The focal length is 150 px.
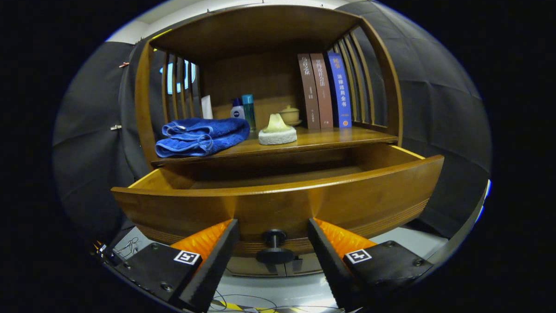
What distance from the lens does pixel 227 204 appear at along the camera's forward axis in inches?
5.14

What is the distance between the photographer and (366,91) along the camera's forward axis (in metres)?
0.310

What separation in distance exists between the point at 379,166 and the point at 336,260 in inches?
11.29

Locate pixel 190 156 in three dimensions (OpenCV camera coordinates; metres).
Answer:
(-0.162, -0.001, 0.248)

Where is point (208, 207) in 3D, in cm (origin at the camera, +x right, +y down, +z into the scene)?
(-6.9, 5.8, 13.2)

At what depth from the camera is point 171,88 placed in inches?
12.57

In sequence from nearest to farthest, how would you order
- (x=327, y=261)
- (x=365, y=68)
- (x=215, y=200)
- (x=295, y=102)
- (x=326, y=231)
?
(x=327, y=261)
(x=326, y=231)
(x=215, y=200)
(x=365, y=68)
(x=295, y=102)

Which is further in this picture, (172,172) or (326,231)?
(172,172)

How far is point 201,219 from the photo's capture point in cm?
13.6

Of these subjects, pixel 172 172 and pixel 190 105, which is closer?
pixel 172 172

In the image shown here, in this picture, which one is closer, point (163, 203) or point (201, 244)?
point (201, 244)

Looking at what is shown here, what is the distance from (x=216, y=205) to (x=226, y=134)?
0.696 feet

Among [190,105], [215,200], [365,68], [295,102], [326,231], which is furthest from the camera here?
[295,102]

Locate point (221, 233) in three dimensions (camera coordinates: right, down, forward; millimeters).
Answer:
(-48, 75, 106)

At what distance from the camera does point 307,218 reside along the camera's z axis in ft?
0.451

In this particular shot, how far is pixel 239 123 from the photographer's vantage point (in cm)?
34.0

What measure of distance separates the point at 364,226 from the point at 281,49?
0.667 m

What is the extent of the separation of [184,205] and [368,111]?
1.431 ft

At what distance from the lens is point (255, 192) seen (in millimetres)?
128

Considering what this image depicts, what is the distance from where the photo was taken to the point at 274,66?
0.491 metres

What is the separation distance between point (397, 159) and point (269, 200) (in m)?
0.250

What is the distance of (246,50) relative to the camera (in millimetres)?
429

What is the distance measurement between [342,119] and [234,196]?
0.373 m
